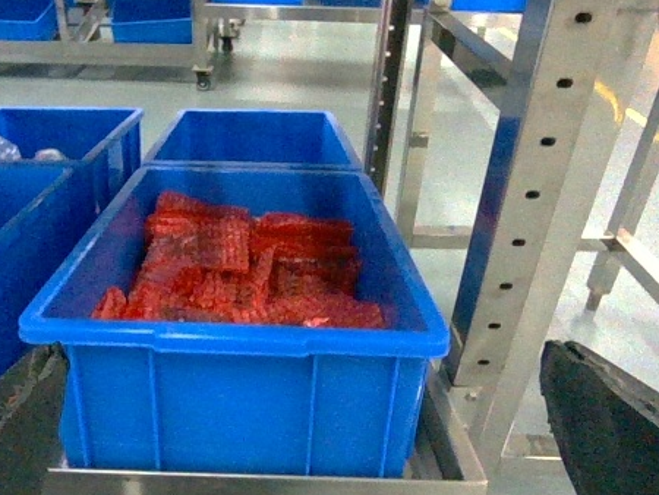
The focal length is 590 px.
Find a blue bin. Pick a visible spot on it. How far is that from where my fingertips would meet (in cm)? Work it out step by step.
Where the fingertips would meet: pixel (298, 369), depth: about 10.1 cm
Blue bin: pixel (170, 397), depth: about 50.2 cm
Forward = object depth - fingertip depth = 50.2 - 10.1 = 40.1 cm
Right of the fingertips: about -7.3 cm
Down from the fingertips: about 11.5 cm
Distance = sqrt(forward^2 + right^2 + down^2) = sqrt(40.1^2 + (-7.3)^2 + 11.5^2) = 42.4 cm
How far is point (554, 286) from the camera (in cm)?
59.7
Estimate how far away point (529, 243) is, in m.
0.534
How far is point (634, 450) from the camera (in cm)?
8.0
